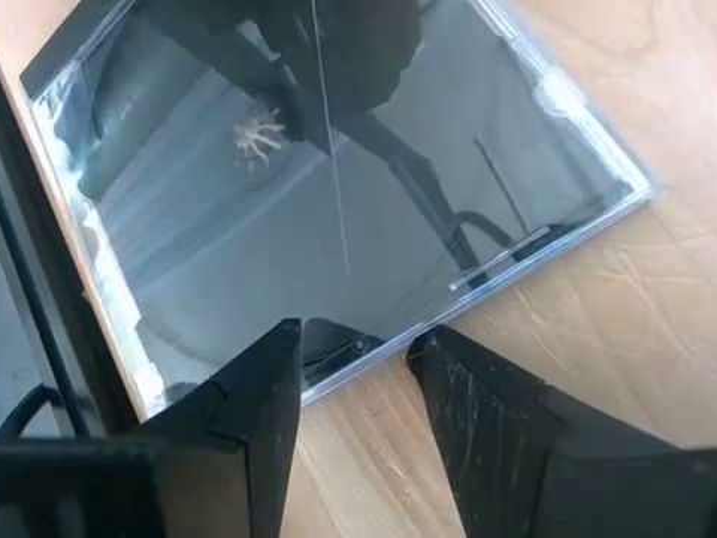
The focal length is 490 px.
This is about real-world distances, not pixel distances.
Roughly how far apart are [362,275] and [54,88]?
0.405 ft

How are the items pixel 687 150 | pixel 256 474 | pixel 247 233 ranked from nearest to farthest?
pixel 256 474
pixel 687 150
pixel 247 233

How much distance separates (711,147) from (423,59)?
5.5 centimetres

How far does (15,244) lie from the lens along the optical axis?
5.42 inches

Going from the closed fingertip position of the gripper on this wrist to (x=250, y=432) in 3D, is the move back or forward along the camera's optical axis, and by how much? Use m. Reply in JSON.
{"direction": "back", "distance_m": 0.048}

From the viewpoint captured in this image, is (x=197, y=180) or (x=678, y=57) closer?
(x=678, y=57)

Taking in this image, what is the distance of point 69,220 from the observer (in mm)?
140

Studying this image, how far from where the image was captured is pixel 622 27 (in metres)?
0.097

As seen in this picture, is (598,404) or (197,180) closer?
(598,404)

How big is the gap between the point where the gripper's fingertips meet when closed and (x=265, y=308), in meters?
0.024

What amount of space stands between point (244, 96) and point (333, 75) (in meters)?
0.025

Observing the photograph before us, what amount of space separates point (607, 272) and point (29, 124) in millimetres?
171

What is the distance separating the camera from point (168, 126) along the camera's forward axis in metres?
0.127

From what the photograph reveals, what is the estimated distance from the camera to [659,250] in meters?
0.084

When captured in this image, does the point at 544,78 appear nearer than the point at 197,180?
Yes

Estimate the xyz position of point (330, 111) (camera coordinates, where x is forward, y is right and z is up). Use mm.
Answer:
(108, -6, 35)

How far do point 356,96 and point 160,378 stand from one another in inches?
3.37

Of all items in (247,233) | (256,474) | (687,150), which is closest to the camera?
(256,474)

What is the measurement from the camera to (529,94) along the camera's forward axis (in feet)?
0.304

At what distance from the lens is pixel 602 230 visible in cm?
8.5

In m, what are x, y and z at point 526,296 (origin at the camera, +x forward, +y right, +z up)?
(0.091, 0.030, -0.005)

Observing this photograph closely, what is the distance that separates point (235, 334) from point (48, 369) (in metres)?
0.064

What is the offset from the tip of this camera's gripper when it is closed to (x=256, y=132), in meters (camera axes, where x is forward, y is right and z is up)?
(0.005, -0.026, 0.052)

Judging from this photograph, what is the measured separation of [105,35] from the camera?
0.140 meters

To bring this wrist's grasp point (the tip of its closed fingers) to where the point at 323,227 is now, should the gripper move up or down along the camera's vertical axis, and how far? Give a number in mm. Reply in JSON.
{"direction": "up", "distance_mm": 28}

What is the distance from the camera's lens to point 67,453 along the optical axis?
0.032 meters

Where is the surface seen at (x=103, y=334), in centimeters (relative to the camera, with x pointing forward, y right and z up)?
(13.1, -7.3, -1.9)
